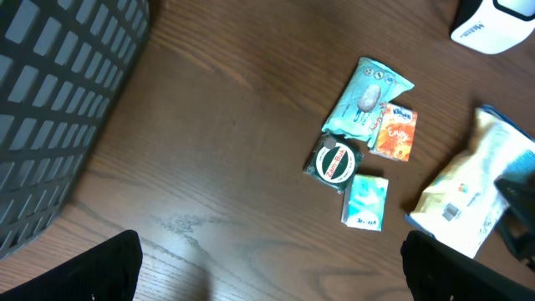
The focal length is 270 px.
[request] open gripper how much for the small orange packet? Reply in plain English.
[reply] About 2.0 inches across.
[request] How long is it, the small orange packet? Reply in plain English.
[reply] It comes to about 2.8 inches.
